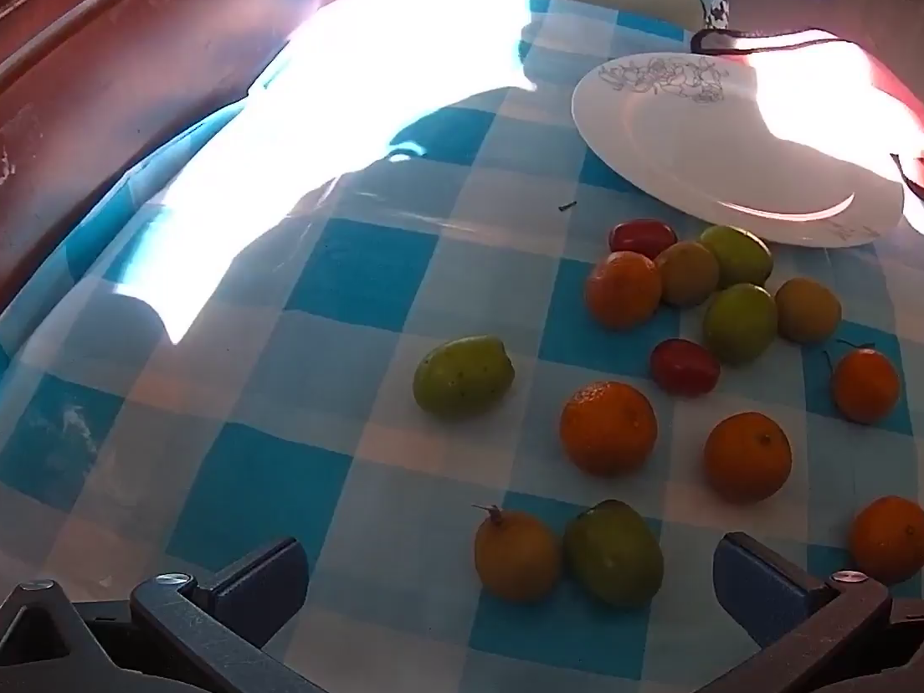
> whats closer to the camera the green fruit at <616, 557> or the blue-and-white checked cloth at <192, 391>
the green fruit
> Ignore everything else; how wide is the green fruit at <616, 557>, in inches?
1.1 in
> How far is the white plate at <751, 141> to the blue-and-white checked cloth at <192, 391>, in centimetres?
33.8 cm
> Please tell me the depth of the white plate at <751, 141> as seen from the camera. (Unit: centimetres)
34.5 cm
